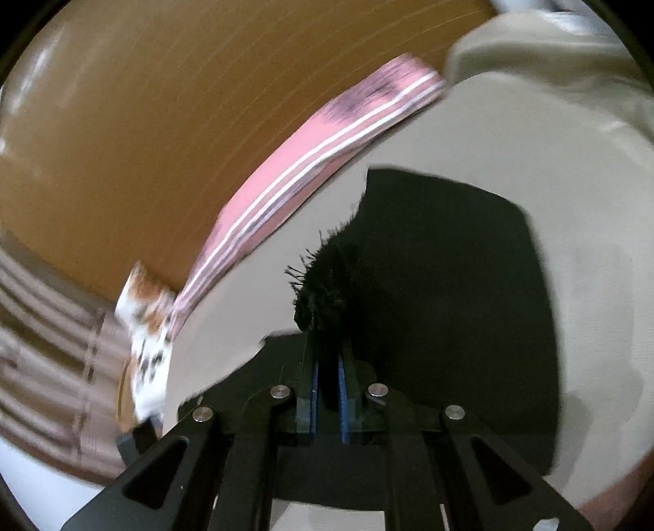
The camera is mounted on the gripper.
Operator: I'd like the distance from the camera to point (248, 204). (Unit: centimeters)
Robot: I'd estimate 49.3 cm.
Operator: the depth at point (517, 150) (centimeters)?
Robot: About 20.5 cm.
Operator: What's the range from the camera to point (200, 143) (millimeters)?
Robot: Depth: 523 mm.
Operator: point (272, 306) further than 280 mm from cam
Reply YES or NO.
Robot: YES.
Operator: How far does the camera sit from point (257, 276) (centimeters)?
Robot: It's about 49.4 cm away.
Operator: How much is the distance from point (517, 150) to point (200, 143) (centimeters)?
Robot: approx 66.3 cm
